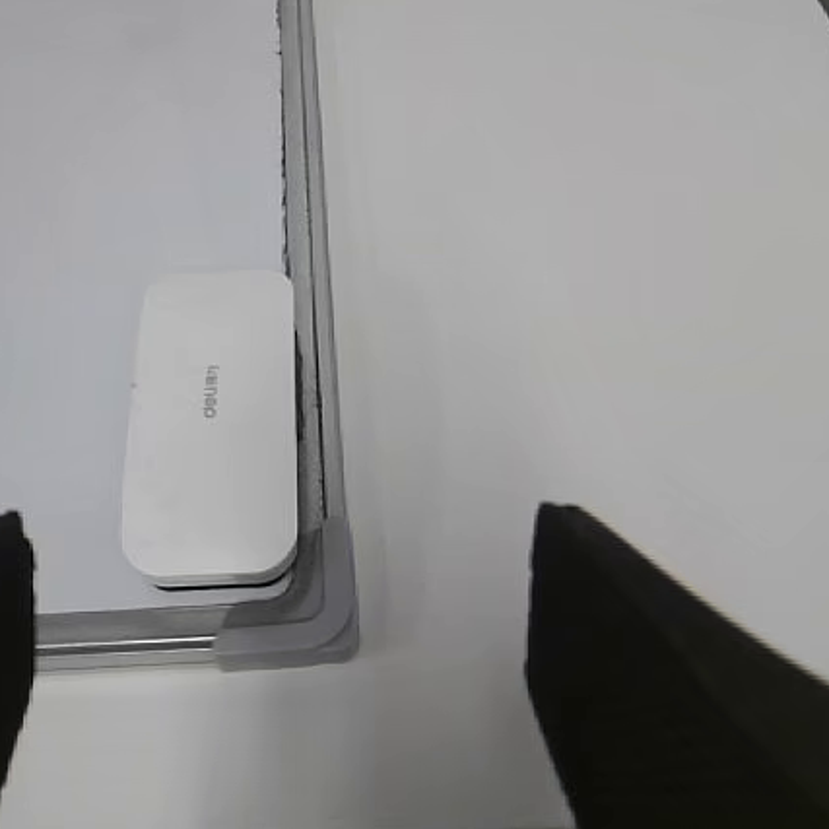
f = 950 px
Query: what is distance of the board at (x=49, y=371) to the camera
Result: Approximately 40 cm
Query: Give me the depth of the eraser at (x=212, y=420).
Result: Approximately 35 cm
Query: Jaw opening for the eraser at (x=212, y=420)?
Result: Approximately 6 cm
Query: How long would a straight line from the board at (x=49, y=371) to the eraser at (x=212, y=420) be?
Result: Approximately 9 cm
